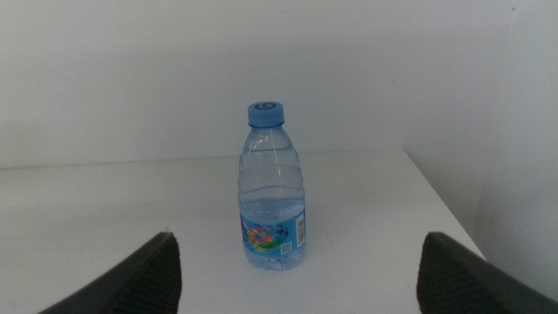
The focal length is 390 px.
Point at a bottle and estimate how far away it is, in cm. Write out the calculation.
Location: (270, 173)
Edges: (269, 102), (273, 268)
Size in the image = √((273 − 269)² + (268 − 102)²) = 166 px
Physical size ≈ 16.5 cm
Distance from the camera = focal length × physical size ÷ size in the image = 390 × 16.5 ÷ 166 = 38.8 cm
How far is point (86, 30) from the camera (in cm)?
57.8
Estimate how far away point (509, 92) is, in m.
0.592
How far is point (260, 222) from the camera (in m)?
0.371
